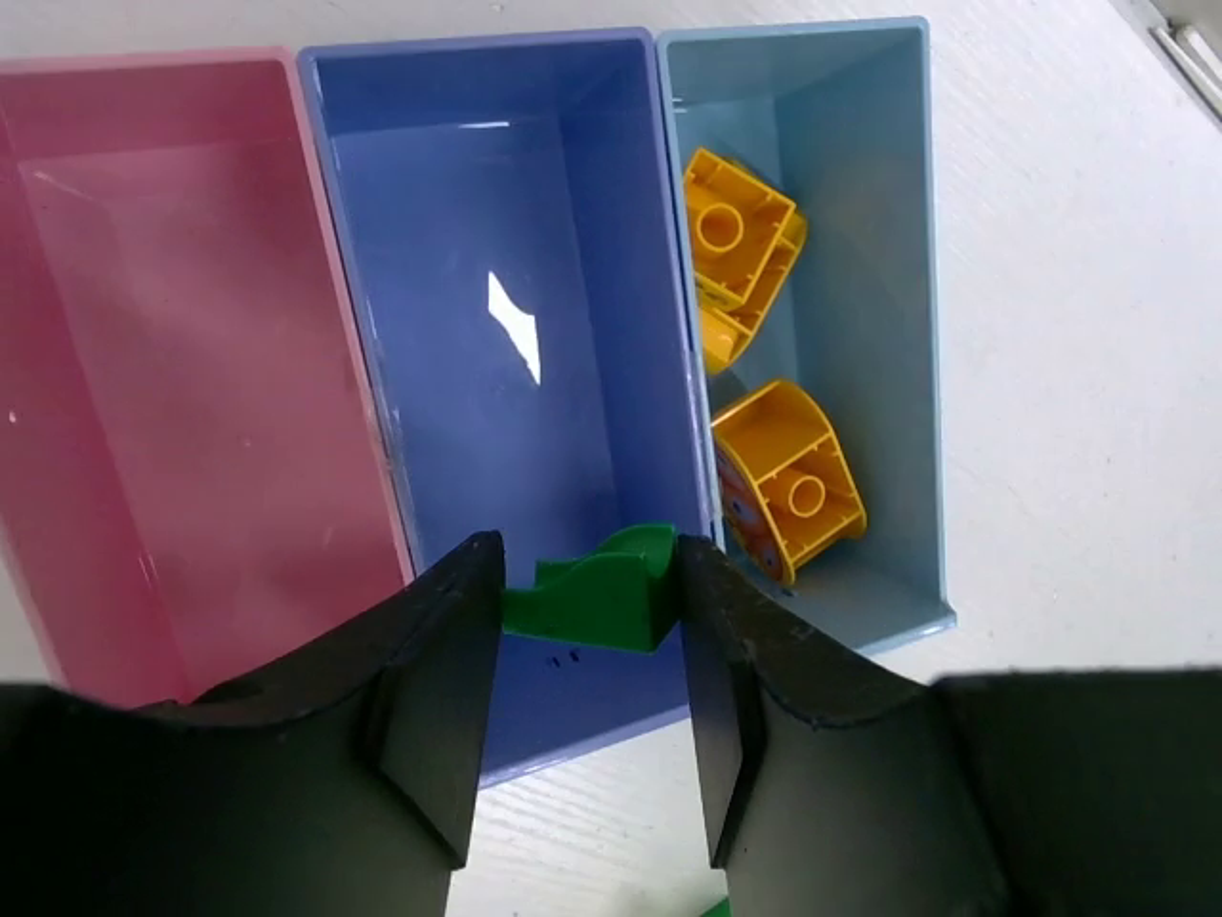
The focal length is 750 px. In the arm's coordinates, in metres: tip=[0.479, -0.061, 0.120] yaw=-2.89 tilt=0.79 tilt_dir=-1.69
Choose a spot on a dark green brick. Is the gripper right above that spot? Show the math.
Dark green brick: at (596, 593)
Spot straight below the gripper: (587, 550)
Gap right in the picture: about -0.003 m
Gap up in the picture: about -0.003 m
Picture right, in the arm's axes = (cos(yaw), sin(yaw)) = (cos(-2.89), sin(-2.89)) = (-0.969, -0.249)
Picture up, in the arm's axes = (-sin(yaw), cos(yaw)) = (0.249, -0.969)
Move = gap right * picture right + gap up * picture up = -0.003 * (-0.969, -0.249) + (-0.003) * (0.249, -0.969) = (0.002, 0.004) m
New position = tip + move = (0.479, -0.061) + (0.002, 0.004) = (0.481, -0.057) m
Distance to move = sqrt(0.002^2 + 0.004^2) = 0.004 m
Lined up (within 0.02 m)? 0.004 < 0.02, so yes
